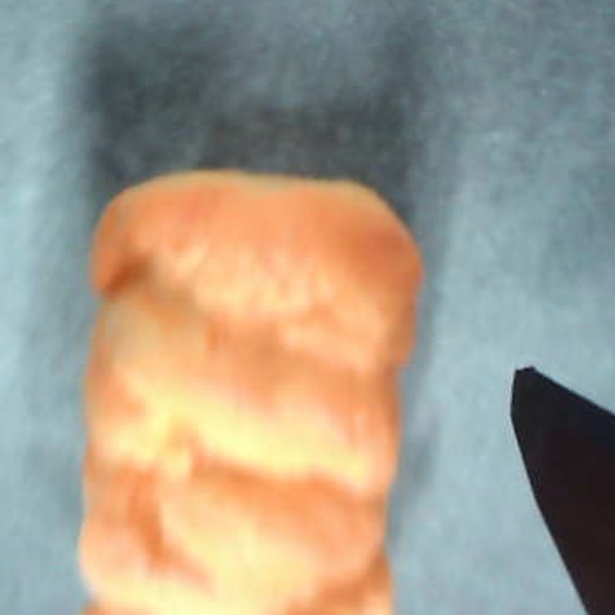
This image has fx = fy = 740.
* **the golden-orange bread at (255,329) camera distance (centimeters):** 12.0
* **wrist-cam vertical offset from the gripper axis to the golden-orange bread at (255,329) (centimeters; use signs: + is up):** 1.2
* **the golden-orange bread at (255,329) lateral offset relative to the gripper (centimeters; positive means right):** 0.2
